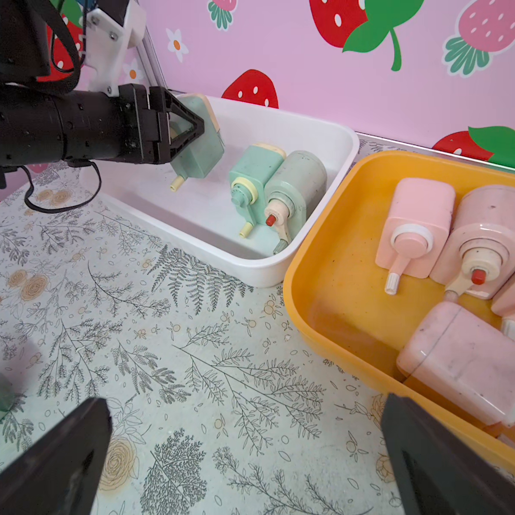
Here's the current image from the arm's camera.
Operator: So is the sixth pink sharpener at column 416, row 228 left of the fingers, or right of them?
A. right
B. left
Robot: A
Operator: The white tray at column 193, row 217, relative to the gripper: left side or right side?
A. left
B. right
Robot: A
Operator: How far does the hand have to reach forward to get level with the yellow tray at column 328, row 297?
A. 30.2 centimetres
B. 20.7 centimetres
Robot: B
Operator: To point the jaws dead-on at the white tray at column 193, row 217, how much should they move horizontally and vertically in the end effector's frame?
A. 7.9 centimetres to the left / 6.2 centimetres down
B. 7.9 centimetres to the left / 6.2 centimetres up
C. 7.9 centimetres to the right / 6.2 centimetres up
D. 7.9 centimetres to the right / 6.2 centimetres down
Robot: A
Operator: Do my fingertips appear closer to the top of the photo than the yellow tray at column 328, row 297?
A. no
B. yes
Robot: A
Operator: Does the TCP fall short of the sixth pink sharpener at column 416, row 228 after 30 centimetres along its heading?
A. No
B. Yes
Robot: A
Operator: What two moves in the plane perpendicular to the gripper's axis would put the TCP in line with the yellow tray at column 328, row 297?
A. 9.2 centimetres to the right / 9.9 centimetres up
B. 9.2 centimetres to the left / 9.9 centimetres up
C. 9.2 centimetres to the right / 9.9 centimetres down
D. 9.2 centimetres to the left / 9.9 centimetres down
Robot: C
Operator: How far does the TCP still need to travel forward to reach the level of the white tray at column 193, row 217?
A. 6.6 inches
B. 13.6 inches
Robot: B
